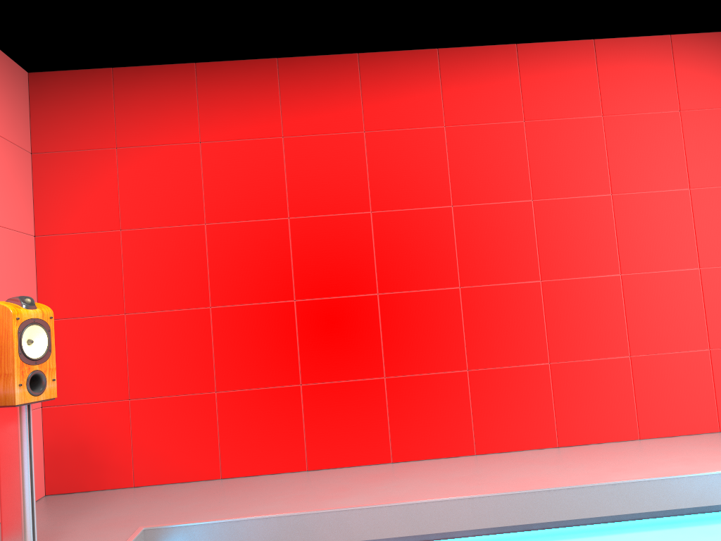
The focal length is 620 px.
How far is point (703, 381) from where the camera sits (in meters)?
3.81

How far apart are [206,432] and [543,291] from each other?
85.9 inches

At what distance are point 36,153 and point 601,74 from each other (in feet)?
11.5

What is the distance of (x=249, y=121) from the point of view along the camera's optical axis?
3.81 meters

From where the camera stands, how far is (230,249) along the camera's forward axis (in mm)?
3736

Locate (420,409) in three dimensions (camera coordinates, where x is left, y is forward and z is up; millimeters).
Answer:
(-358, 3710, -826)

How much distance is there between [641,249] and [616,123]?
80 centimetres

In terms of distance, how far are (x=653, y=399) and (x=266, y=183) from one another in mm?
2685

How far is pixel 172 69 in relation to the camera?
3811mm

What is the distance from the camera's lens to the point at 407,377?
3.72 meters

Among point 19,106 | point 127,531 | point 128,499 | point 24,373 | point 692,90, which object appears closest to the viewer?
point 24,373

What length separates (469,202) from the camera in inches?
151

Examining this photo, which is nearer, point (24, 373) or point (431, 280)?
point (24, 373)

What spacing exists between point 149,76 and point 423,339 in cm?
230

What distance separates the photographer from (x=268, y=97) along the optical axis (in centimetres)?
382

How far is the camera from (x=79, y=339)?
3.65 metres

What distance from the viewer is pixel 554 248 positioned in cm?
383

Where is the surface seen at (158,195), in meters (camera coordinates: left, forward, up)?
(1.21, 3.74, 0.45)

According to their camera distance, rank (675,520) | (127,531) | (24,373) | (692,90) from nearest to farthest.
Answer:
(24,373)
(127,531)
(675,520)
(692,90)

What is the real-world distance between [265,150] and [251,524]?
2.11m

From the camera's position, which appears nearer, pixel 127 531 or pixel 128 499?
pixel 127 531

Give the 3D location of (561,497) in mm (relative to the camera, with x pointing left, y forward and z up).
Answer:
(-939, 2916, -1061)

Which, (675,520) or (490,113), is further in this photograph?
(490,113)
